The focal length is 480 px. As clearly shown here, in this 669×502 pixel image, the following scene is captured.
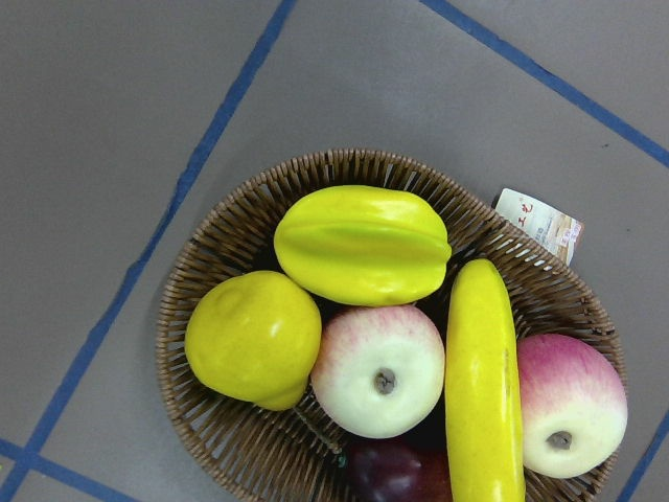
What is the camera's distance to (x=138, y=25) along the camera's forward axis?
30.8cm

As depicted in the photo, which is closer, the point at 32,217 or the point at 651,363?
the point at 32,217

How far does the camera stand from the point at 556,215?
13.54 inches

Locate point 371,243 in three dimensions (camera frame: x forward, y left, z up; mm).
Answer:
(262, -19, 3)

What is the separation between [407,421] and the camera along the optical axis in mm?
267

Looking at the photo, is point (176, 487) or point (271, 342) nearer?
point (271, 342)

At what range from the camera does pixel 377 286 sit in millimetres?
271

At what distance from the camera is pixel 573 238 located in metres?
0.352

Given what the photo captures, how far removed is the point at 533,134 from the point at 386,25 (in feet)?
0.421

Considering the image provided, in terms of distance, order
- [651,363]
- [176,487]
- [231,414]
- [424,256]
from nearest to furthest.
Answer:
1. [424,256]
2. [231,414]
3. [176,487]
4. [651,363]

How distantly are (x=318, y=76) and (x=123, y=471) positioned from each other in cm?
29.6

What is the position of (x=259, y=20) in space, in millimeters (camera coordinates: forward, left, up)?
(316, 50, 150)

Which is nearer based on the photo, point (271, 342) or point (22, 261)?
point (271, 342)

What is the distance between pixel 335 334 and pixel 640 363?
255 mm

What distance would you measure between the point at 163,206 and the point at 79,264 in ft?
0.215

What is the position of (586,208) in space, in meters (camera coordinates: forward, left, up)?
(0.353, -0.183, 0.030)

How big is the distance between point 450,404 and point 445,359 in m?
0.025

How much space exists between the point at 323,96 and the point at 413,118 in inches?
2.49

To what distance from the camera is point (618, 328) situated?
0.364 meters

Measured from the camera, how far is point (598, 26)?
34.3 cm

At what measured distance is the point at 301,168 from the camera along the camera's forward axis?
284mm

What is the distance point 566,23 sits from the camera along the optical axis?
1.116 ft

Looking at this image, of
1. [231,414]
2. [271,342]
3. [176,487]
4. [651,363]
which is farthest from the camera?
[651,363]
